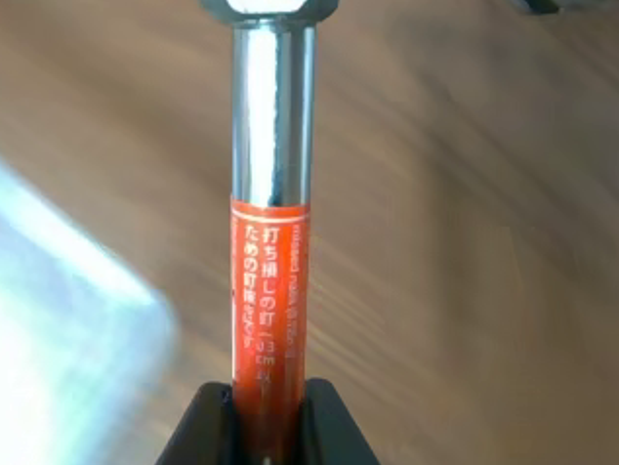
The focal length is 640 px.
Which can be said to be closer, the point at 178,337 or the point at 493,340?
the point at 178,337

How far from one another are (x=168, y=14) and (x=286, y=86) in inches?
11.13

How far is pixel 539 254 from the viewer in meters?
0.365

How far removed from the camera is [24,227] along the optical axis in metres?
0.308

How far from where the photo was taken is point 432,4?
1.164 ft

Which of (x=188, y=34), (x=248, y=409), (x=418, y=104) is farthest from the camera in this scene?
(x=418, y=104)

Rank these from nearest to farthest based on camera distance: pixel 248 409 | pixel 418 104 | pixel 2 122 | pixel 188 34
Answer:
pixel 248 409 < pixel 2 122 < pixel 188 34 < pixel 418 104

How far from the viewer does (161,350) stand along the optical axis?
32.2 centimetres

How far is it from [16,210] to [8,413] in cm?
10.1

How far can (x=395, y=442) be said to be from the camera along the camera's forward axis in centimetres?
34.6

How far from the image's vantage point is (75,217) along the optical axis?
31.4 centimetres

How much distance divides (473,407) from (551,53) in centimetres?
20.3

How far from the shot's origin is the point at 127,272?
0.319 metres

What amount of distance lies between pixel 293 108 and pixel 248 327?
27mm

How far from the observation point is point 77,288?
31.3 centimetres

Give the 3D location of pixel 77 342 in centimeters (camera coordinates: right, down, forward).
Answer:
(-11.7, 5.5, 31.3)

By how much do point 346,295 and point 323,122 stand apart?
0.307 ft

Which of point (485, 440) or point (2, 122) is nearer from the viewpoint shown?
point (2, 122)

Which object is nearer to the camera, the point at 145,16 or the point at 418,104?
the point at 145,16

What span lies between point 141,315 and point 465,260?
176mm

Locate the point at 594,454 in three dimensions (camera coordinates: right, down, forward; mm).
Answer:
(156, 121, 368)

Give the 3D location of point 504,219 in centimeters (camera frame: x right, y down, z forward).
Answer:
(10.7, -0.8, 36.1)

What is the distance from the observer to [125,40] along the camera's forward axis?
0.320 meters
